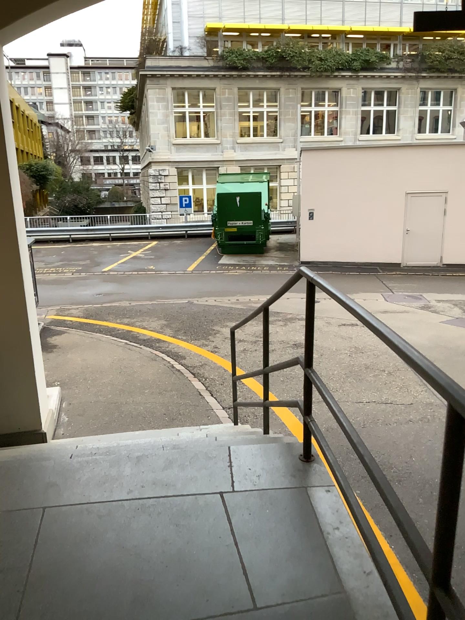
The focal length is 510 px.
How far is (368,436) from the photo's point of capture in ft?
15.0

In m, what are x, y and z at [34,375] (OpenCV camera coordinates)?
(-1.64, 0.60, 4.28)

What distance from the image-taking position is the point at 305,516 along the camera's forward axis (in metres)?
2.11

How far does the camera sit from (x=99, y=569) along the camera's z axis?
1837 millimetres

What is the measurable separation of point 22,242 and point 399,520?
3.69 meters

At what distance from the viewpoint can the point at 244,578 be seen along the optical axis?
177 centimetres

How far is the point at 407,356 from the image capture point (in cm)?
116

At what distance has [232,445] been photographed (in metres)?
2.71

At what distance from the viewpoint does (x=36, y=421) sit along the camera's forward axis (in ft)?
14.2

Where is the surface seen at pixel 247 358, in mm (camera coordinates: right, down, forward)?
(147, 521, 4848)

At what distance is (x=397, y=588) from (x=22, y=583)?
4.08 feet

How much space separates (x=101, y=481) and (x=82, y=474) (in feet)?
0.40

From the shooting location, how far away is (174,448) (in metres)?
2.67

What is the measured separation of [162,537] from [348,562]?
703mm

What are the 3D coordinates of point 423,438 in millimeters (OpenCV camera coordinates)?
(1720, 1209, 4598)

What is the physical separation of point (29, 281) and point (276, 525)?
306 cm

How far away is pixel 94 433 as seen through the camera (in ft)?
13.6
